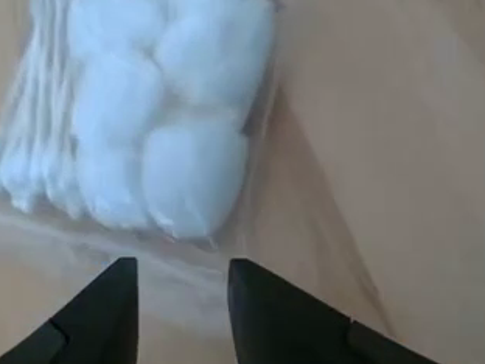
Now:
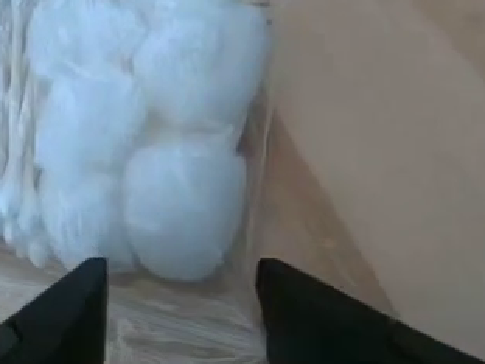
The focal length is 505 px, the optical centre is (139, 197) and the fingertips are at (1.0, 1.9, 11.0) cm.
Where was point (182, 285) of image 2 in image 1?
[189, 241]
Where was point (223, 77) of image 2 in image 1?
[231, 65]
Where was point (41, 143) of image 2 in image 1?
[76, 118]
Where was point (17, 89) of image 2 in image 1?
[58, 69]
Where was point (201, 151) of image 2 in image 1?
[209, 132]
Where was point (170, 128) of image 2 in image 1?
[184, 110]
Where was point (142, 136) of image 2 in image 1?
[159, 116]
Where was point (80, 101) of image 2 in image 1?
[107, 84]
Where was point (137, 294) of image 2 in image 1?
[152, 247]
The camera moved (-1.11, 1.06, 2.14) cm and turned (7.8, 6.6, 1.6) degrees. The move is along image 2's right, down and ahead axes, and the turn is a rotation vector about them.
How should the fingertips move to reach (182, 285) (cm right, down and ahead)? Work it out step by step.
Match in image 1: (189, 241)
Lens distortion: small
Corrected for the turn = (189, 241) rotated by (-7.8, -6.6, -1.6) degrees = (133, 311)
Parallax in x = 133 - 182 = -49 px
Pixels from centre = 133 - 139 = -6 px
Depth = (focal length * move right - pixels from centre * move ahead) / parallax = (505 * (-1.11) - (-6) * 2.14) / (-49) = (-560.55 - (-12.84)) / (-49) = -547.71 / (-49) = 11.2 cm
Right of the camera = (x - centre x) * depth / focal length = (182 - 139) * 11.2 / 505 = 1.0 cm
Down from the camera = (y - centre y) * depth / focal length = (285 - 197) * 11.2 / 505 = 2.0 cm
Offset = (right, down, depth) - fingertips = (1.0, 2.0, 11.2) - (1.0, 1.9, 11.0) = (0.0, 0.1, 0.2) cm
Between the fingers? yes
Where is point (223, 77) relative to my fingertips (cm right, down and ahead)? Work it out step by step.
Match in image 1: (231, 65)
Lens distortion: small
Corrected for the turn = (231, 65) rotated by (-7.8, -6.6, -1.6) degrees = (168, 136)
Parallax in y = 136 - 77 = 59 px
Pixels from centre = 136 - 197 = -61 px
Depth = (focal length * move down - pixels from centre * move ahead) / parallax = (505 * 1.06 - (-61) * 2.14) / 59 = (535.3 - (-130.54)) / 59 = 665.84 / 59 = 11.3 cm
Right of the camera = (x - centre x) * depth / focal length = (223 - 139) * 11.3 / 505 = 1.9 cm
Down from the camera = (y - centre y) * depth / focal length = (77 - 197) * 11.3 / 505 = -2.7 cm
Offset = (right, down, depth) - fingertips = (1.9, -2.7, 11.3) - (1.0, 1.9, 11.0) = (0.9, -4.6, 0.3) cm
Between the fingers? no
